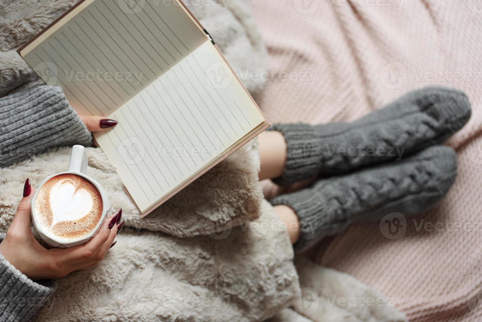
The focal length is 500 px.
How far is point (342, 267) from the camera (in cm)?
84.6
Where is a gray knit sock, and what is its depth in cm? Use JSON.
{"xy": [373, 135], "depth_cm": 80.6}
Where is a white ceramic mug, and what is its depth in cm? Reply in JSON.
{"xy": [80, 171], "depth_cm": 54.8}
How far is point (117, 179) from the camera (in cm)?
60.8
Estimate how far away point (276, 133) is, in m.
0.770
